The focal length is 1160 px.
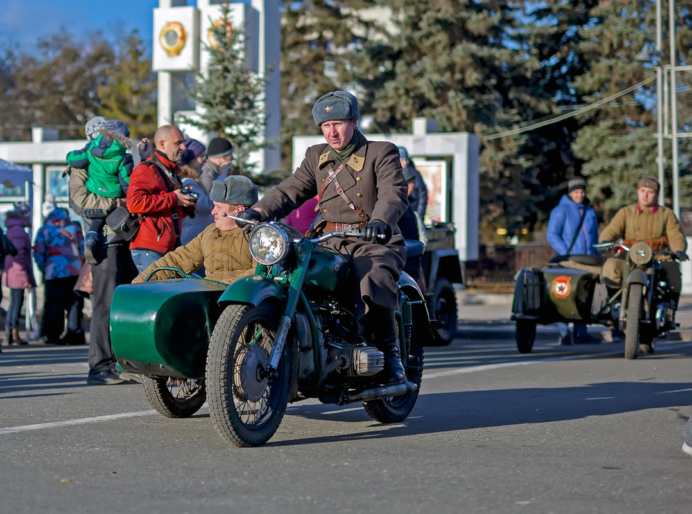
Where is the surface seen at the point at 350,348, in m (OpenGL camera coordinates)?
(0.03, -0.49, -6.24)

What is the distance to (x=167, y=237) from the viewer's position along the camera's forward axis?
28.7 feet

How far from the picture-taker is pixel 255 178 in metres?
25.2

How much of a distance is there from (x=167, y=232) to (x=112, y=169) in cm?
85

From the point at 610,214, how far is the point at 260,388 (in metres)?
37.2

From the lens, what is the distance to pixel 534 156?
42781 mm

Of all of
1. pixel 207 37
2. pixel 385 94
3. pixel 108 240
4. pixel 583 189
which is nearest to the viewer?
pixel 108 240

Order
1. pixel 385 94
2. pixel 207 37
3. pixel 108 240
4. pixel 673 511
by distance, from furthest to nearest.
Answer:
pixel 385 94
pixel 207 37
pixel 108 240
pixel 673 511

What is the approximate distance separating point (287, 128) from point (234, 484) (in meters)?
42.5

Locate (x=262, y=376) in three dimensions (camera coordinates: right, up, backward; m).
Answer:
(-0.42, -0.60, -5.80)

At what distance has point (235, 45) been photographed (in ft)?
78.8

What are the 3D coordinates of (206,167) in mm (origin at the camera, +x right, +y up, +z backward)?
(-1238, 797, -10281)

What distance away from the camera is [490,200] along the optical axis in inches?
1613

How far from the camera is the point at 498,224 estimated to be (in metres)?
44.2

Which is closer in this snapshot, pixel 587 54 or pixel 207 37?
pixel 207 37

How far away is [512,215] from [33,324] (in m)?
28.3

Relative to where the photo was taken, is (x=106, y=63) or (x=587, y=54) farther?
(x=106, y=63)

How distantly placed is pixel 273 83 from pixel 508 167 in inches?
357

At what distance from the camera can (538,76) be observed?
42.7 m

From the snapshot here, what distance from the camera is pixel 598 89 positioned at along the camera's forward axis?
4278cm

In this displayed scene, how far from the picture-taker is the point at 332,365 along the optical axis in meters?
6.13

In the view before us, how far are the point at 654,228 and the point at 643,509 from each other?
28.9 ft

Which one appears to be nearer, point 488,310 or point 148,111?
point 488,310
